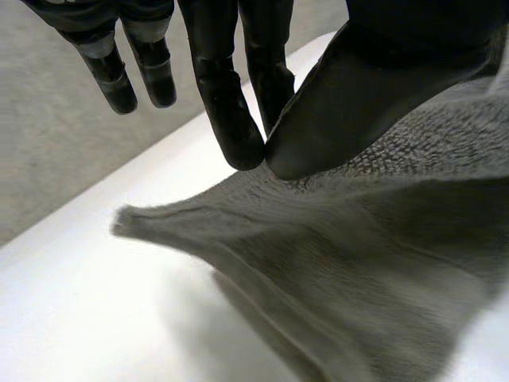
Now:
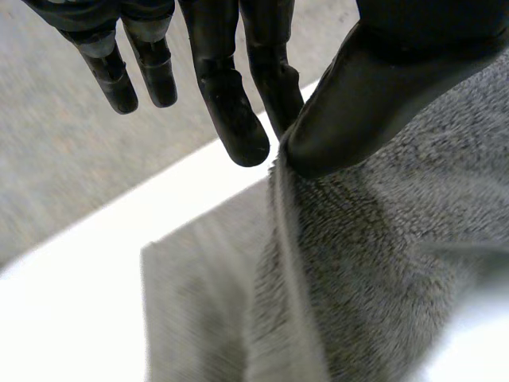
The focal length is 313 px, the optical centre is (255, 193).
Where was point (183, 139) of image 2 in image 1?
[102, 158]
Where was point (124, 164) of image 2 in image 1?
[37, 189]
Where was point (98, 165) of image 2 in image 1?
[5, 193]
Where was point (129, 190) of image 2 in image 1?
[46, 216]
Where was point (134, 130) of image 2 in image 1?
[45, 152]
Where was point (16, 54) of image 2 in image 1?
out of view
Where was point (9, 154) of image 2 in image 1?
out of view
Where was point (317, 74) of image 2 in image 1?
hidden
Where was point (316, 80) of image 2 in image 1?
hidden
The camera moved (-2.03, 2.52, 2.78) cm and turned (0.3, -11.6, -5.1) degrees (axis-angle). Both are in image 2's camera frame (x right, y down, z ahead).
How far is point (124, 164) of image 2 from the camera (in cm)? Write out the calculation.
Same point in image 1: (37, 189)
Lens distortion: small
Corrected for the turn = (37, 189) rotated by (-0.3, 11.6, 5.1) degrees = (121, 176)
Shift in y = 176 − 164 = 12 px
Pixels from centre = 176 − 193 = -17 px
Depth = (focal length × move down − pixels from centre × move ahead) / shift = (313 × 2.52 − (-17) × 2.78) / 12 = (788.76 − (-47.26)) / 12 = 836.02 / 12 = 69.7 cm
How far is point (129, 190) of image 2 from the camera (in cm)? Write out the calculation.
Same point in image 1: (46, 216)
Lens distortion: small
Corrected for the turn = (46, 216) rotated by (-0.3, 11.6, 5.1) degrees = (126, 201)
Shift in y = 201 − 190 = 11 px
Pixels from centre = 201 − 193 = 8 px
Depth = (focal length × move down − pixels from centre × move ahead) / shift = (313 × 2.52 − 8 × 2.78) / 11 = (788.76 − 22.24) / 11 = 766.52 / 11 = 69.7 cm
